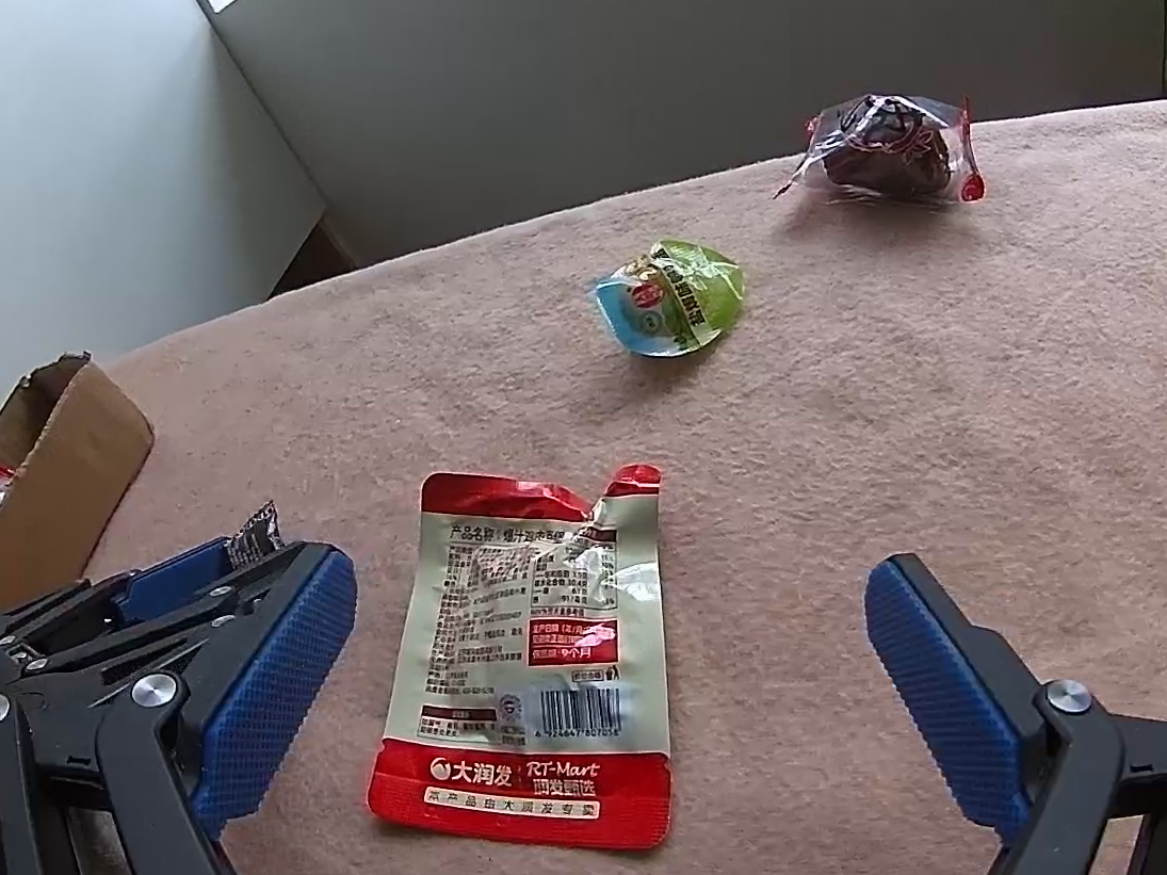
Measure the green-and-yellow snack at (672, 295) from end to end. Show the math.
Physical span ≈ 3.8 cm
Endpoints: (644, 254), (709, 348)
Span in the image = √((709 - 644)² + (348 - 254)²) = 114 px
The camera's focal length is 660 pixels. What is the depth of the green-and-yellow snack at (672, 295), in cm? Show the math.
Depth = focal length · physical span / span in the image = 660 · 3.8 / 114 = 22.0 cm
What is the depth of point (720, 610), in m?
0.15
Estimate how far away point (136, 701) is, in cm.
6.0
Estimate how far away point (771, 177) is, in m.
0.26
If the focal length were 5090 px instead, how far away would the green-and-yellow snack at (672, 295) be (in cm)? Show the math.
Depth = focal length · physical span / span in the image = 5090 · 3.8 / 114 = 169.7 cm
